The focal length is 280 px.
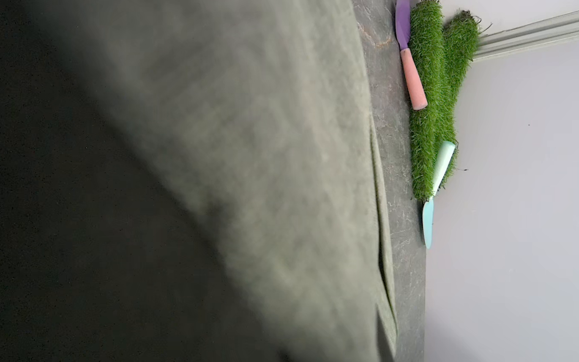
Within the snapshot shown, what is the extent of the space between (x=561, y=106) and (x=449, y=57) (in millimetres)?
236

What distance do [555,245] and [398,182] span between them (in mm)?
328

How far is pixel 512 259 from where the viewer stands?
0.512 m

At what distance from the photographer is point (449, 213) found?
0.598 metres

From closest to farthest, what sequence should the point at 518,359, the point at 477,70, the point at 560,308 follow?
the point at 560,308 < the point at 518,359 < the point at 477,70

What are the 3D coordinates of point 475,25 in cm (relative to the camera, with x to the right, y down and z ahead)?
(39.3, -30.9, 52.5)

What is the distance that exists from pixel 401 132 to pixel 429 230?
0.660 feet

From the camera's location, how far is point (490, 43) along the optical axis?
1.835ft

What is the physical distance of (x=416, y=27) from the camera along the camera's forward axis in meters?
0.463

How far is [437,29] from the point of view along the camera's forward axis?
450 mm

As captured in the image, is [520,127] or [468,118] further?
[468,118]

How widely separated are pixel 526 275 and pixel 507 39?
0.462m

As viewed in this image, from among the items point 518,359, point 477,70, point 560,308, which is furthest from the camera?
point 477,70

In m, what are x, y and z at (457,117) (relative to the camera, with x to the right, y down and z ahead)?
(0.398, -0.139, 0.609)

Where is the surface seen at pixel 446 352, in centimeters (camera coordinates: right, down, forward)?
(32.9, 33.3, 58.0)

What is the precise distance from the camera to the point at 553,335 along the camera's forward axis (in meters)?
0.462

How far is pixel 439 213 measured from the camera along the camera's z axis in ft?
2.006

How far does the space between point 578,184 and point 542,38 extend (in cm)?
28.8

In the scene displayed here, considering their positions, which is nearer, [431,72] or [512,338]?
[431,72]

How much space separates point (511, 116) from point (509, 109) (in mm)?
15

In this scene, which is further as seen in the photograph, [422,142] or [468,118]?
[468,118]

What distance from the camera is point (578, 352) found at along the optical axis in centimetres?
43.7

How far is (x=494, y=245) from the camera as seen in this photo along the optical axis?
1.752 feet
